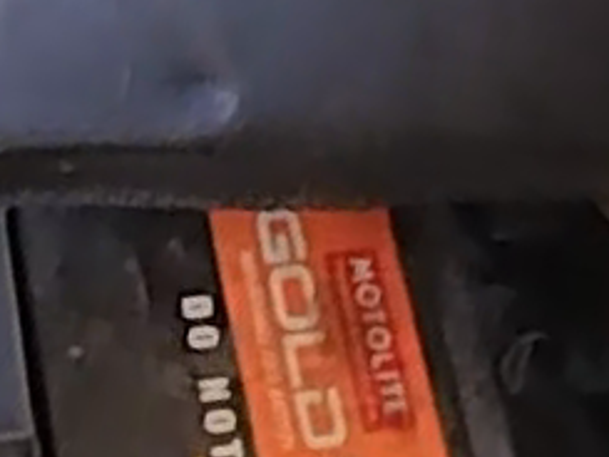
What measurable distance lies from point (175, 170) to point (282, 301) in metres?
0.042

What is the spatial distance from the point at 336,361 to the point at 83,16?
0.296 feet

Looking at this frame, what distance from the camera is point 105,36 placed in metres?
0.337

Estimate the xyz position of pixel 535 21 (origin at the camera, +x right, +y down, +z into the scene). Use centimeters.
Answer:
(4.6, -4.1, 34.3)

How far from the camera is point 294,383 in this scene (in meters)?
0.357

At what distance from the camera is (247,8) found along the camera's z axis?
0.340m

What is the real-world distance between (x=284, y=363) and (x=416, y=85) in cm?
6.5

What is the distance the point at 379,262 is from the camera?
0.370 meters

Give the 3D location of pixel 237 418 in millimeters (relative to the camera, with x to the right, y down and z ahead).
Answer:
(-14, 39, 353)

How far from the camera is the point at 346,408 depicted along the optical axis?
0.357 metres

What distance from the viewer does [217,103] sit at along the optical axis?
13.48 inches

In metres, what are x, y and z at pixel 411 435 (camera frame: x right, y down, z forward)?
(0.022, 0.043, 0.357)

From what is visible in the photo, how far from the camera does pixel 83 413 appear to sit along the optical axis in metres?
0.348

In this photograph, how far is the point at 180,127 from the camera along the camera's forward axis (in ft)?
1.124

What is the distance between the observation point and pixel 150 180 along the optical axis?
0.339 meters
